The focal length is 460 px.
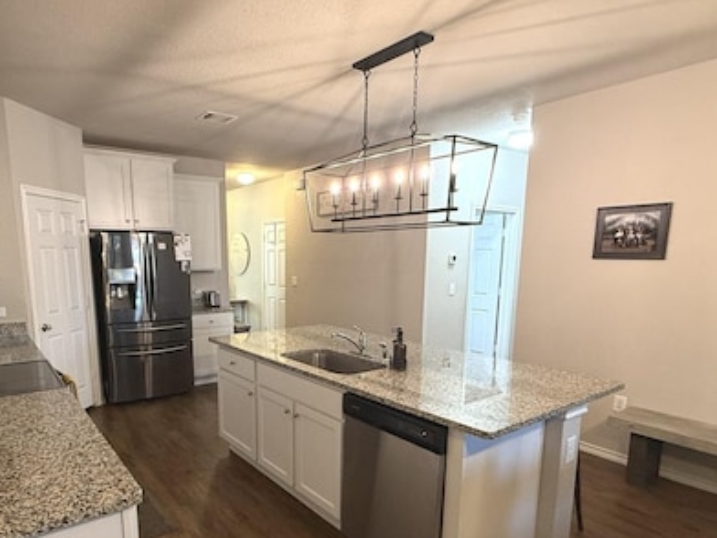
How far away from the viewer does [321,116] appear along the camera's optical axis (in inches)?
157

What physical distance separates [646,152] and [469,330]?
8.67ft

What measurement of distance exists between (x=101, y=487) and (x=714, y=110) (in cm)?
379

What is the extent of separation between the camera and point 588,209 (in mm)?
3692

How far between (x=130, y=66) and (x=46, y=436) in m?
2.26

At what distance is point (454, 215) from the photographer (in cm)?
507

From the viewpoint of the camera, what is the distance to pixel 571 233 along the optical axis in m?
3.76

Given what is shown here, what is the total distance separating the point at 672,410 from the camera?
10.6ft

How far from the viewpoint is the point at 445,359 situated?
2750 millimetres

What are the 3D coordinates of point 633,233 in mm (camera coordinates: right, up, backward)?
(1809, 191, -3459)

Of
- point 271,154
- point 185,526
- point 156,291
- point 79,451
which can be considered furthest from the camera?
point 271,154

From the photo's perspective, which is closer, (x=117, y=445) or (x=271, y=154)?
(x=117, y=445)

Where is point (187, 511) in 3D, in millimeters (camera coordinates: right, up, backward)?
(-1012, -1433, -2413)

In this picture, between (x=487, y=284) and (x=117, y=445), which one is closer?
(x=117, y=445)

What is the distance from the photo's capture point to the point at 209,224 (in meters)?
5.36

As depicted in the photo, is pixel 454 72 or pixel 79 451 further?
pixel 454 72

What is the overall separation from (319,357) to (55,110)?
2.86 metres

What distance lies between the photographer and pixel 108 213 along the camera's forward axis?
14.2 feet

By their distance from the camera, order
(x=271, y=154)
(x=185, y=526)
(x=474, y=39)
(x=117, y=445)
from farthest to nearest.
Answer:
(x=271, y=154)
(x=117, y=445)
(x=474, y=39)
(x=185, y=526)

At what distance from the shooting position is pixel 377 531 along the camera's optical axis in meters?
2.01

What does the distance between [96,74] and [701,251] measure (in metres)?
3.90

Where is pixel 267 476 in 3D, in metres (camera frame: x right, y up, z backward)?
(-0.61, -1.39, -2.83)

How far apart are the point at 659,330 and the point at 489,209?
7.70ft
